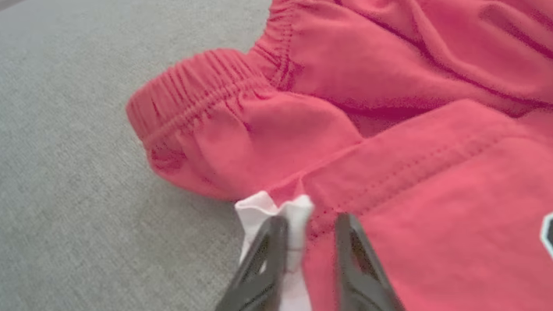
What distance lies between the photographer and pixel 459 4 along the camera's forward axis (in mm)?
140

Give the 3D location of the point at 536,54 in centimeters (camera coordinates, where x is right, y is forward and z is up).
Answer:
(8.3, 12.0, 3.3)

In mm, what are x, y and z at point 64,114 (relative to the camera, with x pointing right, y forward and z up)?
(-122, 234, 23)

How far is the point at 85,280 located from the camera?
5.72 inches

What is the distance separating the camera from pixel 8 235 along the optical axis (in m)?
0.17

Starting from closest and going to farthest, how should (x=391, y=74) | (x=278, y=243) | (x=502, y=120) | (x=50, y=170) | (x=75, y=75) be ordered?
(x=278, y=243), (x=502, y=120), (x=391, y=74), (x=50, y=170), (x=75, y=75)

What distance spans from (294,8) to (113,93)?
13.5 centimetres

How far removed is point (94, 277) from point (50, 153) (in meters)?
0.09

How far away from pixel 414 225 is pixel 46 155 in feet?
0.63

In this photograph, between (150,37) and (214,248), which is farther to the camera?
(150,37)

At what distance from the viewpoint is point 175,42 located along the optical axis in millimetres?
274

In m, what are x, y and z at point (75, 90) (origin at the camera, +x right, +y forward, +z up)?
(-0.125, 0.253, 0.040)

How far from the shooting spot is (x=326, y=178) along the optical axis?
10.9 cm

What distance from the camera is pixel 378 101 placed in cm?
13.5

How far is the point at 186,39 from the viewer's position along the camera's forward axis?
0.27 meters

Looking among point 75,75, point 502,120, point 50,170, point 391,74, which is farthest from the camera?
point 75,75

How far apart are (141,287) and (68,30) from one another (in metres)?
0.28

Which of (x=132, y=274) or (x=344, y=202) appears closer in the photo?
(x=344, y=202)

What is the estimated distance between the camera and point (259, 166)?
0.397ft

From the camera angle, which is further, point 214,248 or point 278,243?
point 214,248

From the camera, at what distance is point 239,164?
122mm

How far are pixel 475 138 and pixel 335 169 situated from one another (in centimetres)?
4.2

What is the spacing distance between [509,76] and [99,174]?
17.5cm
